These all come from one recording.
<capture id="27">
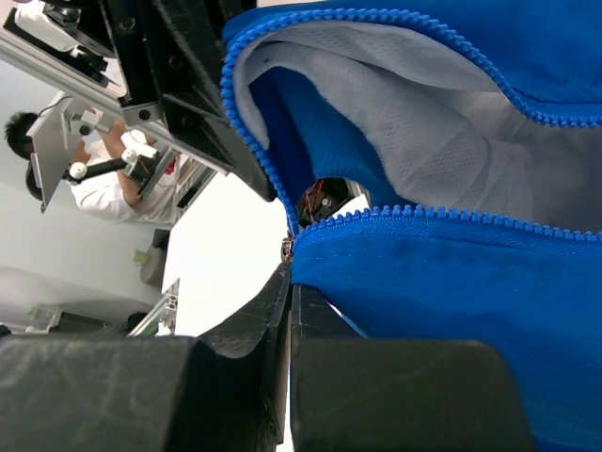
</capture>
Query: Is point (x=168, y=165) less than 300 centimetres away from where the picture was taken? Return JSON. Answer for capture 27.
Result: {"value": true}
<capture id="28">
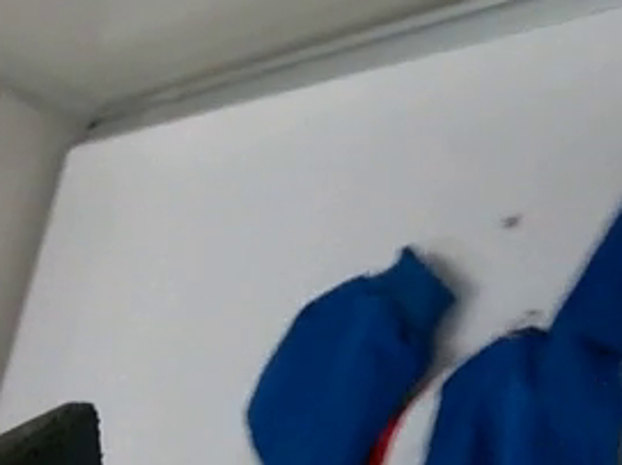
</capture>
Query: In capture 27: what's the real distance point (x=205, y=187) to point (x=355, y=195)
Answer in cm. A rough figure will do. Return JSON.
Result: {"value_cm": 59}
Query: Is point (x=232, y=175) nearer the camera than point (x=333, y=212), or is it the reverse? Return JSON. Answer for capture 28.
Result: {"value": "point (x=333, y=212)"}
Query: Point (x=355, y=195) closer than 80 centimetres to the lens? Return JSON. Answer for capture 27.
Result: {"value": true}
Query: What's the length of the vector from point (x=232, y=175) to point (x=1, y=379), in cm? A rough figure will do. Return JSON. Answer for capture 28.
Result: {"value_cm": 35}
